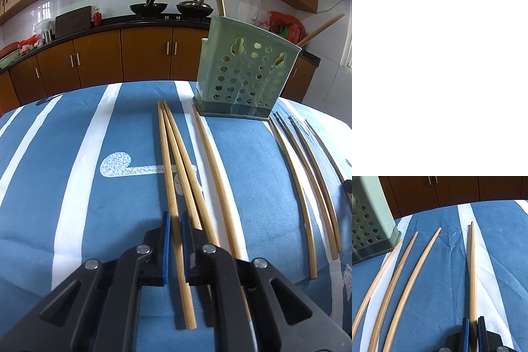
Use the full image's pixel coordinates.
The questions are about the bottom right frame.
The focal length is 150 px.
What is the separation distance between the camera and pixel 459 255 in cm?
19.4

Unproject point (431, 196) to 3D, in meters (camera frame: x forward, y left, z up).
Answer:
(1.278, 0.106, 0.620)

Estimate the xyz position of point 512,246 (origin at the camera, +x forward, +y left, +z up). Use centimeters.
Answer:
(18.4, -9.6, 2.6)

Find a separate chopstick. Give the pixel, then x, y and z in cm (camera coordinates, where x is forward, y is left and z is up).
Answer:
(473, 273), at (16.3, -3.7, -1.0)

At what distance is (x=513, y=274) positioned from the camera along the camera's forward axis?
0.492ft

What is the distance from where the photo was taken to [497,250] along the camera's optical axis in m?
0.184

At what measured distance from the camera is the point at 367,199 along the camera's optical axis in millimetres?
179

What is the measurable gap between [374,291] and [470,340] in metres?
0.143

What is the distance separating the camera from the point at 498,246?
0.190 meters

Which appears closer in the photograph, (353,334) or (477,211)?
(353,334)

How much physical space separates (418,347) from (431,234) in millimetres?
180

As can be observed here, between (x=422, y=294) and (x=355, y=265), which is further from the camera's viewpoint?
(x=355, y=265)

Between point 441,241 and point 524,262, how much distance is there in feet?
0.404

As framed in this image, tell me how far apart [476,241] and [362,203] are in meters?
0.178

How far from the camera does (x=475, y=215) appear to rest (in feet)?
0.869

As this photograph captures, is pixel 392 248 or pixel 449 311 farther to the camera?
pixel 392 248

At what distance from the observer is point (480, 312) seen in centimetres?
12.9

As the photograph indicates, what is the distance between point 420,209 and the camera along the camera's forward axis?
136.8cm
